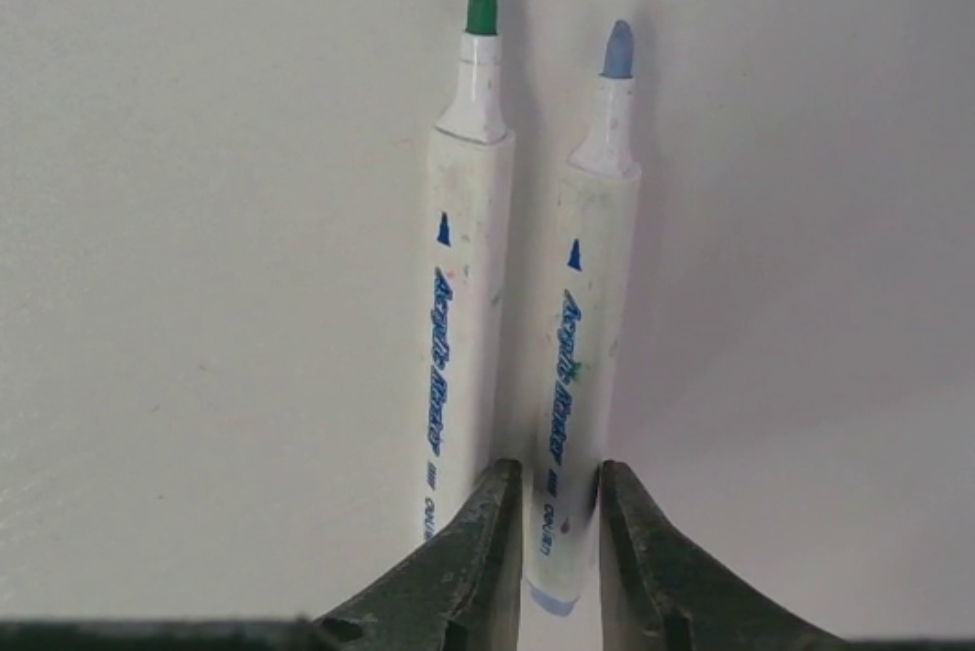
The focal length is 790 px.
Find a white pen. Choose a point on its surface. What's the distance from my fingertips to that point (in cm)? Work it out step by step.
Where the fingertips would meet: pixel (562, 473), depth ≈ 14.9 cm
White pen: pixel (600, 182), depth ≈ 12.2 cm
Ahead = object depth - fingertip depth = 12.2 - 14.9 = -2.7 cm
Right of the fingertips ≈ 0.6 cm
Down from the fingertips ≈ -4.8 cm
Distance = sqrt(ahead^2 + right^2 + down^2) = sqrt((-2.7)^2 + 0.6^2 + (-4.8)^2) = 5.5 cm
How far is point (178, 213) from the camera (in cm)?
10.9
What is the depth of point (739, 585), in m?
0.089
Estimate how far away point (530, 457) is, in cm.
14.7
